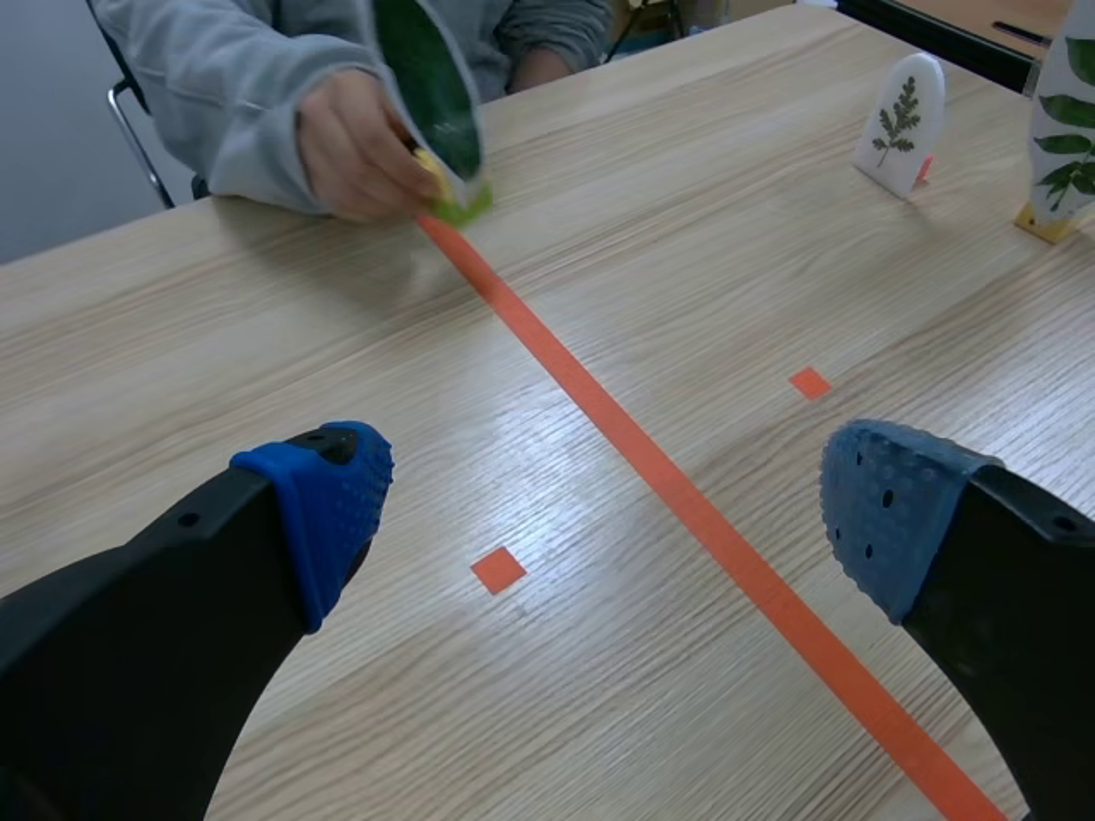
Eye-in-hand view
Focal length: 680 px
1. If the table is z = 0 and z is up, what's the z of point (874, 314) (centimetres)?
0.0 centimeters
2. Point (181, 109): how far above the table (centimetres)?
7.5 centimeters
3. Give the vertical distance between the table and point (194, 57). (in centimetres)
10.3 centimeters
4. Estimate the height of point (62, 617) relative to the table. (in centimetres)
24.9 centimeters
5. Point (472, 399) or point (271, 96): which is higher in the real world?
point (271, 96)
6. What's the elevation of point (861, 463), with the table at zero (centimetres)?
21.9 centimeters
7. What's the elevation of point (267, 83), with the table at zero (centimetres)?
10.3 centimeters
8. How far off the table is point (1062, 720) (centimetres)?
22.6 centimeters
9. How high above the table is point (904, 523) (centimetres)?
22.2 centimeters
